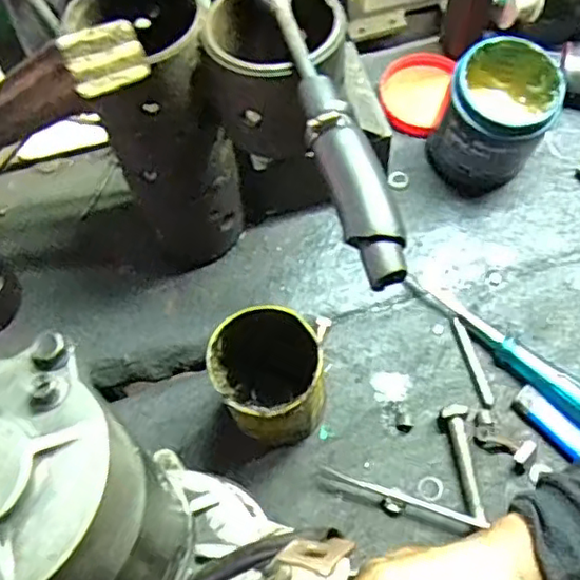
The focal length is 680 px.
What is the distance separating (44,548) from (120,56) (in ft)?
0.503

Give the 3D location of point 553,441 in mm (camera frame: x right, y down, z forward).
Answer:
(200, 115, 517)

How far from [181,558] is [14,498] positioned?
0.115 meters

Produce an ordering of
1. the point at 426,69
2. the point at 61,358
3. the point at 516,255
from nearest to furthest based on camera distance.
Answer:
the point at 61,358, the point at 516,255, the point at 426,69

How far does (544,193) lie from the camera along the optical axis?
2.013 ft

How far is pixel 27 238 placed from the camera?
0.617 metres

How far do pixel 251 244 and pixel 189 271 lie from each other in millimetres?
59

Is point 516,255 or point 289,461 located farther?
point 516,255

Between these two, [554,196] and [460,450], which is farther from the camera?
[554,196]

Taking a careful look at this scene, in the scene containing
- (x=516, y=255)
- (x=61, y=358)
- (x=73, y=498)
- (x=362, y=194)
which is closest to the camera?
(x=73, y=498)

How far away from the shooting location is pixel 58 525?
205mm

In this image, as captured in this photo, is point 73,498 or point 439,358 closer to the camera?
point 73,498

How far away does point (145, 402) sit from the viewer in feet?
1.819

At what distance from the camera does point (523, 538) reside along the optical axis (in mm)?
356

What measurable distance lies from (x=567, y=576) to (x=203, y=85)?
0.349 metres

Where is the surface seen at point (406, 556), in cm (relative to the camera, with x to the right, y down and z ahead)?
(6.0, 13.7, 35.5)

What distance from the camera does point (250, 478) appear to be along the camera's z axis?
1.740ft

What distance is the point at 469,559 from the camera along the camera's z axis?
0.352m

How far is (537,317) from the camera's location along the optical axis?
1.844ft

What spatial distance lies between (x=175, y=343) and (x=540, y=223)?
33.7cm

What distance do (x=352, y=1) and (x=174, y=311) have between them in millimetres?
503

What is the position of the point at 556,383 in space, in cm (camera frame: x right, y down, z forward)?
(20.4, 7.1, 52.1)

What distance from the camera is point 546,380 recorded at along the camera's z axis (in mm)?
522
